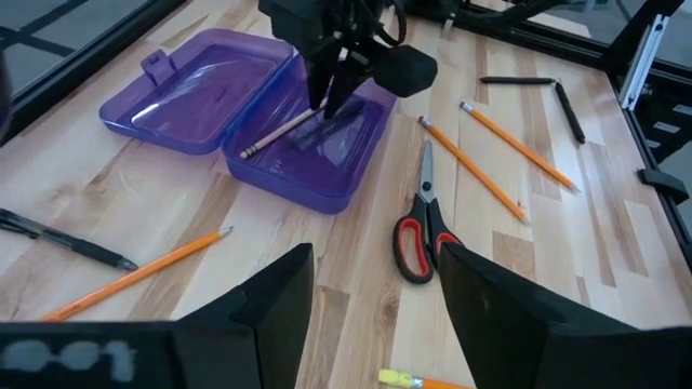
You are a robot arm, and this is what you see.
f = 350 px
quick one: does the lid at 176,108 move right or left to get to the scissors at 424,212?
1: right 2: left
1

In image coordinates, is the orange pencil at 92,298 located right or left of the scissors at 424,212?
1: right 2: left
2

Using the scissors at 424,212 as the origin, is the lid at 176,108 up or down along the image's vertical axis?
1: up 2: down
1

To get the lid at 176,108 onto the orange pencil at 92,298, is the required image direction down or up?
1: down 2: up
1

